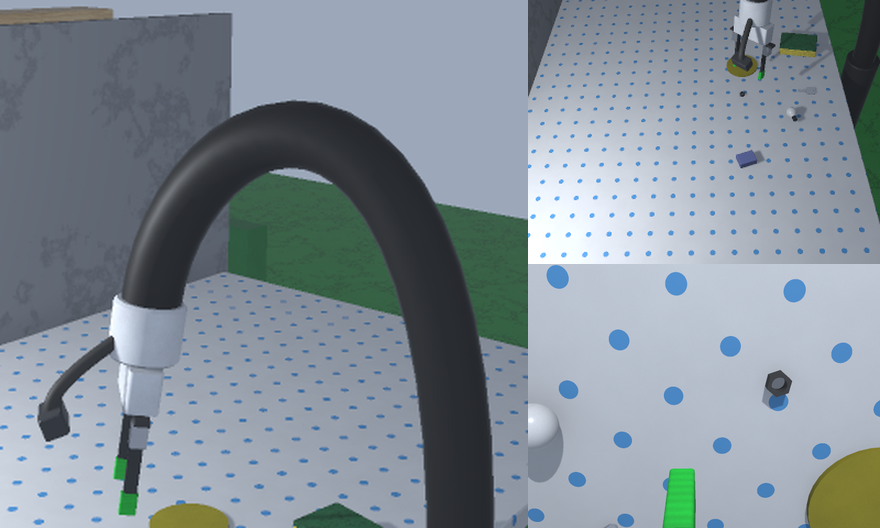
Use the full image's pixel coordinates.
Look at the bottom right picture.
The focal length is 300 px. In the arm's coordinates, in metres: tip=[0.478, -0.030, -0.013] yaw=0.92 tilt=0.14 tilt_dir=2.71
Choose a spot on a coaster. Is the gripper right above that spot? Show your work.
Coaster: pixel (847, 493)
Where the gripper would land: (761, 399)
Offset right in the image ≈ 0.059 m
Offset up in the image ≈ -0.064 m
Image right, in the arm's axes = (cos(yaw), sin(yaw)) = (cos(0.92), sin(0.92)) = (0.606, 0.796)
Image up, in the arm's axes = (-sin(yaw), cos(yaw)) = (-0.796, 0.606)
Move = offset right × image right + offset up × image up = 0.059 × (0.606, 0.796) + (-0.064) × (-0.796, 0.606) = (0.087, 0.008) m
Target = tip + move = (0.478, -0.030) + (0.087, 0.008) = (0.565, -0.022) m
Length of the move = √(0.087² + 0.008²) = 0.087 m
Lined up (within 0.02 m)? 0.087 ≥ 0.02, so no
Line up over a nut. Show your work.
Nut: pixel (782, 389)
Where the gripper would land: (761, 399)
Offset right in the image ≈ 0.012 m
Offset up in the image ≈ 0.008 m
Image right, in the arm's axes = (cos(yaw), sin(yaw)) = (cos(0.92), sin(0.92)) = (0.606, 0.796)
Image up, in the arm's axes = (-sin(yaw), cos(yaw)) = (-0.796, 0.606)
Move = offset right × image right + offset up × image up = 0.012 × (0.606, 0.796) + 0.008 × (-0.796, 0.606) = (0.001, 0.014) m
Target = tip + move = (0.478, -0.030) + (0.001, 0.014) = (0.479, -0.016) m
Length of the move = √(0.001² + 0.014²) = 0.014 m
Lined up before the move (within 0.02 m)? 0.014 < 0.02, so yes
